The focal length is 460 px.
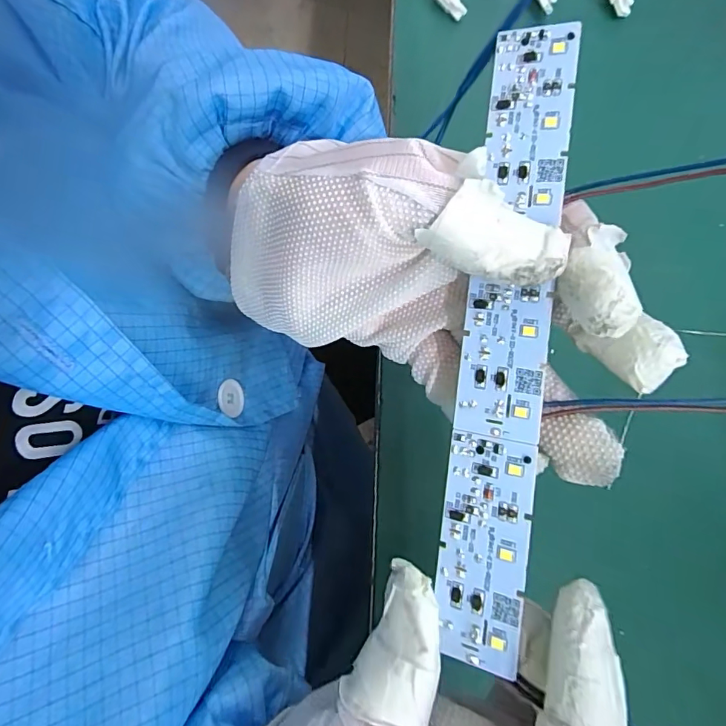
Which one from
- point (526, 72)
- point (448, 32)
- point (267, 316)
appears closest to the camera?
point (526, 72)

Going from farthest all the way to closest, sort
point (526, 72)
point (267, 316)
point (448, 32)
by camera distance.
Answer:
1. point (448, 32)
2. point (267, 316)
3. point (526, 72)

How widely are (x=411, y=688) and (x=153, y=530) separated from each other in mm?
111

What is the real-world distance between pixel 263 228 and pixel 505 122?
3.44 inches

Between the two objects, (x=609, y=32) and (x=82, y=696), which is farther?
(x=609, y=32)

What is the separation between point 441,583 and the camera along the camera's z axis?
150mm

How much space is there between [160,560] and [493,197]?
0.577ft

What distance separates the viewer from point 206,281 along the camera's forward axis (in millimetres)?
206

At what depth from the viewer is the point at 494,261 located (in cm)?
13.1

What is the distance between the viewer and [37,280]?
0.135 meters

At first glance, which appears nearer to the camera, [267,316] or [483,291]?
[483,291]

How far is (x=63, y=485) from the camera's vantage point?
151 millimetres

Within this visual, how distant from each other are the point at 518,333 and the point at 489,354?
1.1cm

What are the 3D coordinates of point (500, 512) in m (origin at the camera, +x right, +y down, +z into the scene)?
(0.039, 0.042, 0.145)

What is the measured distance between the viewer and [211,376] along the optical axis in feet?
0.719

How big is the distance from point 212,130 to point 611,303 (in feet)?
0.487

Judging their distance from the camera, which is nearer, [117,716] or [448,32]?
[117,716]

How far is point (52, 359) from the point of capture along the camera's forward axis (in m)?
0.143

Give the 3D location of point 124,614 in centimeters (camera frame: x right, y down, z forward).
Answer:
(-8.6, 8.8, 16.8)

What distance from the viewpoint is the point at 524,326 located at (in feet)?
0.469

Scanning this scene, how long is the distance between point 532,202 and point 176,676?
0.632 ft

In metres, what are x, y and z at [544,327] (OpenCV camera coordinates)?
(0.053, -0.012, 0.142)

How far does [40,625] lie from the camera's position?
15.9cm
